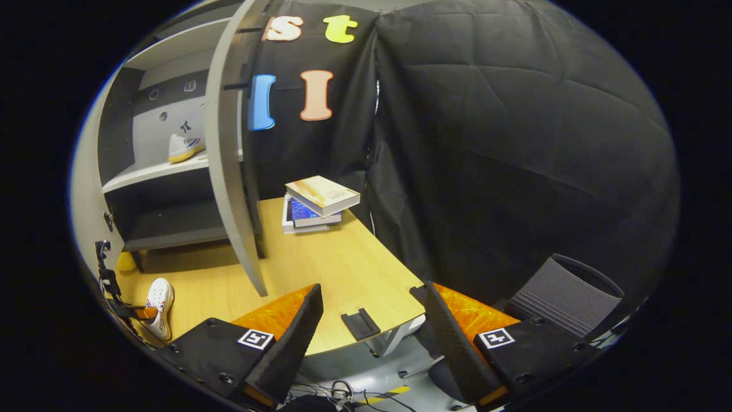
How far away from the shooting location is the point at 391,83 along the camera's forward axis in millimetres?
793

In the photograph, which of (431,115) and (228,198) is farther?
(431,115)

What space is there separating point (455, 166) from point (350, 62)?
0.82 m

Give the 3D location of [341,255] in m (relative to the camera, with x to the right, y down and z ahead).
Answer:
(-0.073, 0.166, 0.581)

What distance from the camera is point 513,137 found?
46.8 centimetres

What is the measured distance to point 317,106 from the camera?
0.84 m

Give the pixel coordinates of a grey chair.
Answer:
(564, 294)

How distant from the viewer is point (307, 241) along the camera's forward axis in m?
0.62

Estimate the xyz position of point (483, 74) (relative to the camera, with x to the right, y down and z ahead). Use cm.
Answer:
(38.9, -50.0, 46.1)

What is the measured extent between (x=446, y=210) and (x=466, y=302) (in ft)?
2.30

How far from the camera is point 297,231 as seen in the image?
2.151 ft

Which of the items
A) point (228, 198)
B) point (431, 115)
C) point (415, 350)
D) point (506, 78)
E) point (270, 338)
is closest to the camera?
point (270, 338)

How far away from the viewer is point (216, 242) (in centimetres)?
51.8

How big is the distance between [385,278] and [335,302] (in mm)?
156

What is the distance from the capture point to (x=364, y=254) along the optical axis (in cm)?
59.3

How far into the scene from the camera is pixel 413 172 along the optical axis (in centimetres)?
84.4

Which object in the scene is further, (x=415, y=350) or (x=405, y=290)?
(x=415, y=350)

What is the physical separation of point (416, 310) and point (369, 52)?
1306mm
